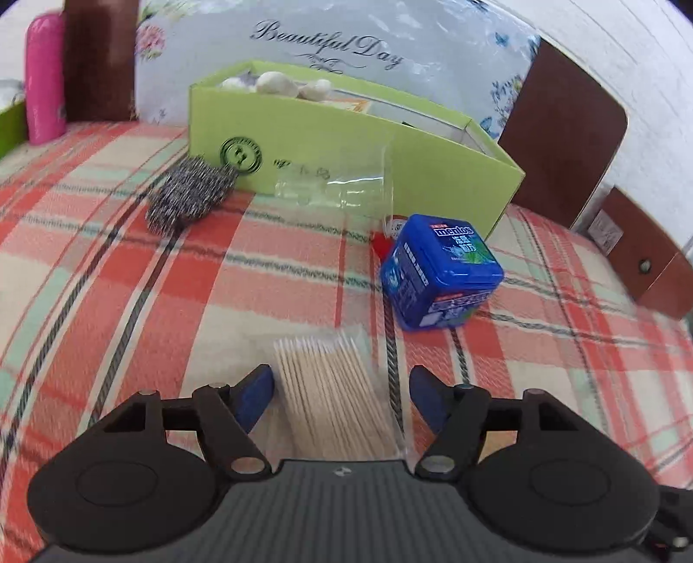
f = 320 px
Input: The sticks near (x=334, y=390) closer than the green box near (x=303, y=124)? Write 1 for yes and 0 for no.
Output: 1
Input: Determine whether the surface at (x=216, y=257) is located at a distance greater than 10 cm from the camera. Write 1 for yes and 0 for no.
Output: 1
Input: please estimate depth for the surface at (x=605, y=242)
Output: 40.4 cm.
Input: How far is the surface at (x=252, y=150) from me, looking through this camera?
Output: 22.6 cm.
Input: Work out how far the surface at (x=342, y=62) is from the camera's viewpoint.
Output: 29.6 cm.
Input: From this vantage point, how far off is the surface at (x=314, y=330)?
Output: 18.5 cm.
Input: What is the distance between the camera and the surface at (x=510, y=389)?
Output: 19.2 cm.
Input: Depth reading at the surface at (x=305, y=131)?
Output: 21.4 cm.
